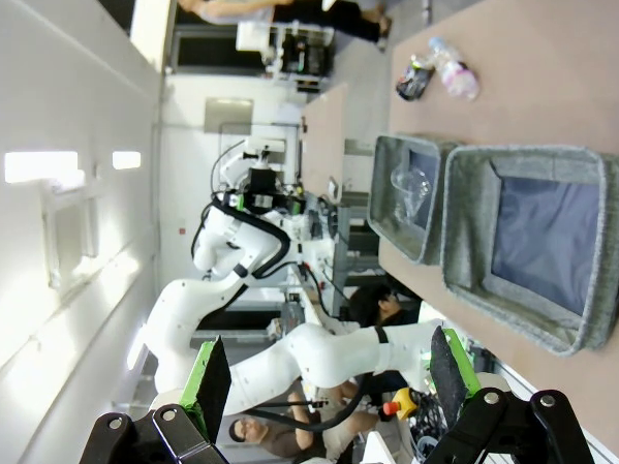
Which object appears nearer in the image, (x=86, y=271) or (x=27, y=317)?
(x=27, y=317)

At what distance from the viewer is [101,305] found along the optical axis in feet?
10.182

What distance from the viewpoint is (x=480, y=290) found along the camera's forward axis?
21.50 inches

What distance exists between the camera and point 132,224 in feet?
13.565

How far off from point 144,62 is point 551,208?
502.2 cm

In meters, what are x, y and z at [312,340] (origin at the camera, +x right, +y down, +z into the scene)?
(0.007, 0.249, 0.844)

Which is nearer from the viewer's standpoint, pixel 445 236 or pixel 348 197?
pixel 445 236

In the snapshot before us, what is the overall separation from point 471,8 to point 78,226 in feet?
9.883

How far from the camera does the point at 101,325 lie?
3.081m

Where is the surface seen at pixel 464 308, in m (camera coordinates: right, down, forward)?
(0.280, 0.136, 0.633)

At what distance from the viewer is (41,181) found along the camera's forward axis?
2.034 m

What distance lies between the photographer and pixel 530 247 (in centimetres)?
47.1

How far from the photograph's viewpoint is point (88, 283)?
282.8 cm

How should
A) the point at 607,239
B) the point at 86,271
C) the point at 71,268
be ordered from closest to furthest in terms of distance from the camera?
the point at 607,239, the point at 71,268, the point at 86,271

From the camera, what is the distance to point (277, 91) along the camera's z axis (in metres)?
5.553

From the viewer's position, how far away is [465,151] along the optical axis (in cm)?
50.6

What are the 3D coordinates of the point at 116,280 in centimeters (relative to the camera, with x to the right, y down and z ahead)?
(-200.2, 49.0, 353.8)

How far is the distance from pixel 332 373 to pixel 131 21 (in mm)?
5896

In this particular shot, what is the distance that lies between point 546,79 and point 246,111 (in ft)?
18.010

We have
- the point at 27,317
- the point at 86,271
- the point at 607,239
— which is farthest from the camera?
the point at 86,271

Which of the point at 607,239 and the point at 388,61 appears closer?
the point at 607,239

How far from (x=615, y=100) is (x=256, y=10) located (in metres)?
2.856

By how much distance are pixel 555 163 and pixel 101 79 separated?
3636 mm
